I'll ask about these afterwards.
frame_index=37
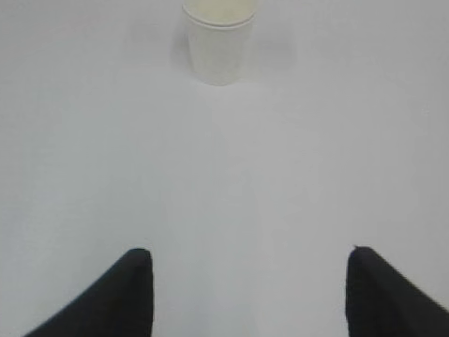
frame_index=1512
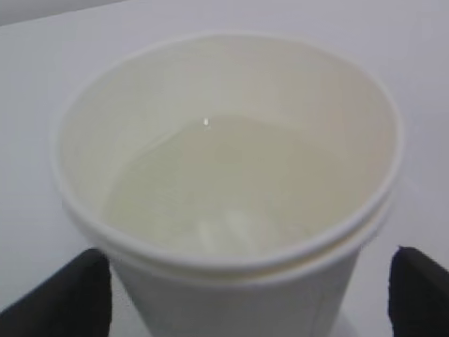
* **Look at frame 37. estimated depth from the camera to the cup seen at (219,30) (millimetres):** 423
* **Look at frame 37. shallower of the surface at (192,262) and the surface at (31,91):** surface at (192,262)
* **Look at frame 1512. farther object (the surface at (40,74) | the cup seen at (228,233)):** surface at (40,74)
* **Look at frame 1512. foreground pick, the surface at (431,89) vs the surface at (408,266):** surface at (408,266)
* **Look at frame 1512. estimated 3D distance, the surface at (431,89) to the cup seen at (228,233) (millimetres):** 151
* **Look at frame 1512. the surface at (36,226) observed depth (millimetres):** 198
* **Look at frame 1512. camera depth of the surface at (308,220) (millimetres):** 185
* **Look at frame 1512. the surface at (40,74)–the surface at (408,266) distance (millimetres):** 258
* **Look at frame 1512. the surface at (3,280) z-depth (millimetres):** 179
